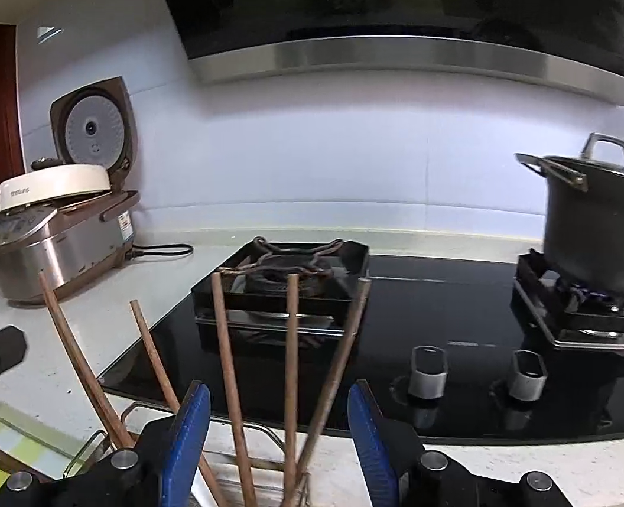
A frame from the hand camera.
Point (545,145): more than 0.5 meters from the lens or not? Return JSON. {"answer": true}
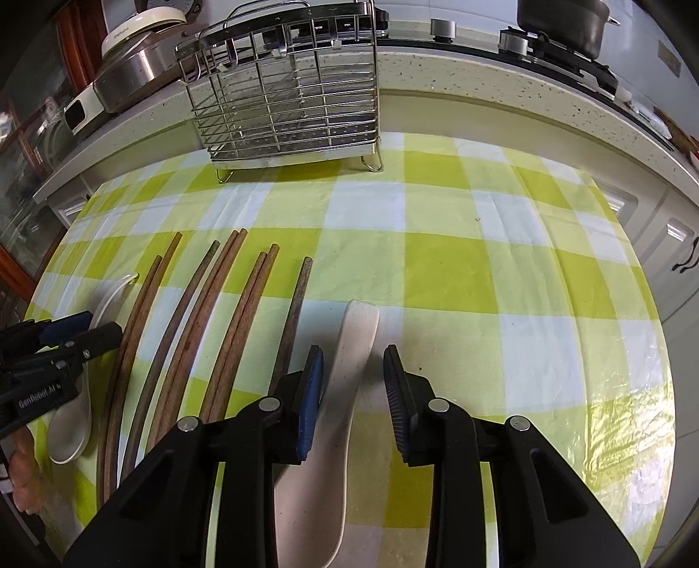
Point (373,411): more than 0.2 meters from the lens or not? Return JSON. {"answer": false}
